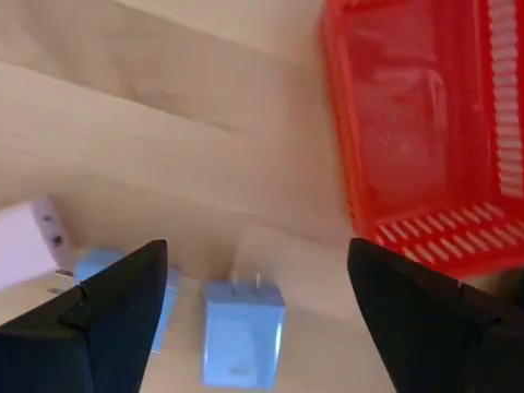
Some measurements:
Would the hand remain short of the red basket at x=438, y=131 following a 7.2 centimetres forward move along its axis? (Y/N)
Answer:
Y
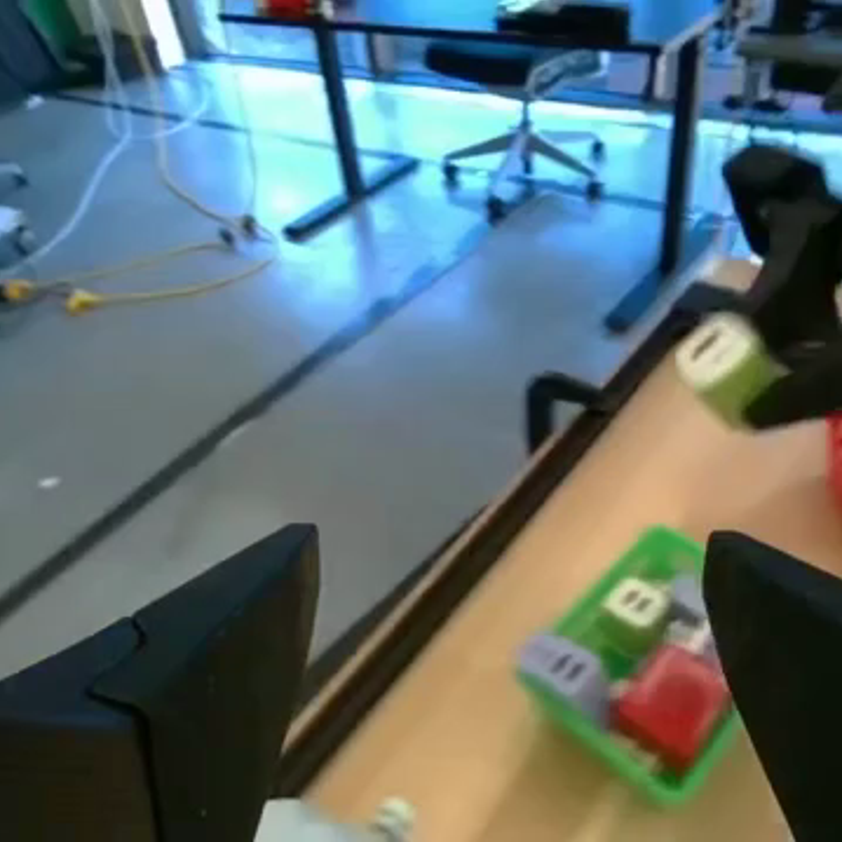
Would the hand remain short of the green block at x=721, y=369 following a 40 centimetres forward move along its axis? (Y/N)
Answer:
N
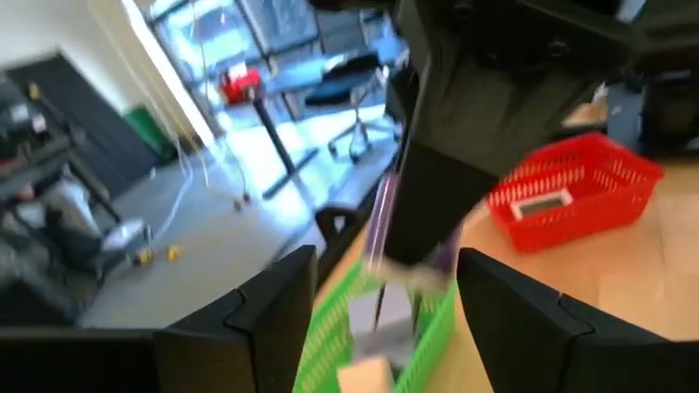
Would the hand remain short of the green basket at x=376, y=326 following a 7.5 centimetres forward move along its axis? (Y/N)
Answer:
Y
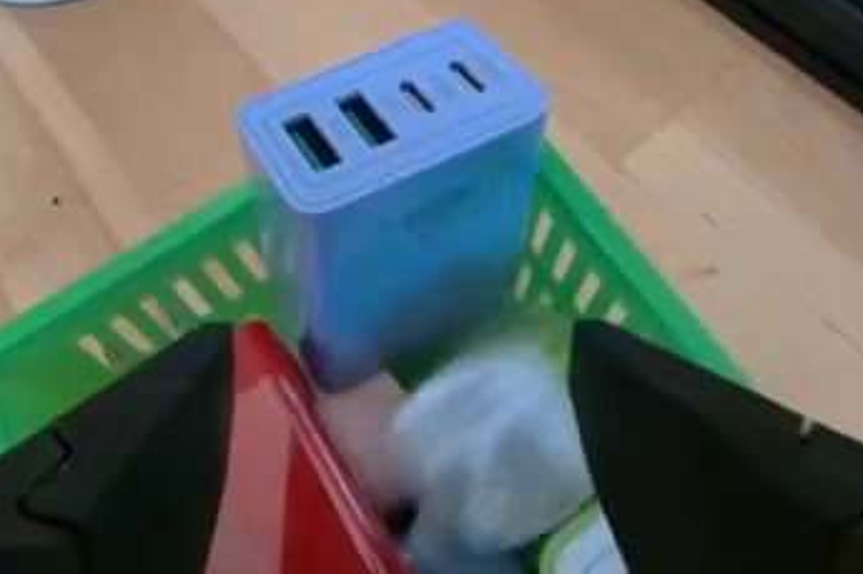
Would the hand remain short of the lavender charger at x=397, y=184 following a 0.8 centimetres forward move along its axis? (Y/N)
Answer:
Y
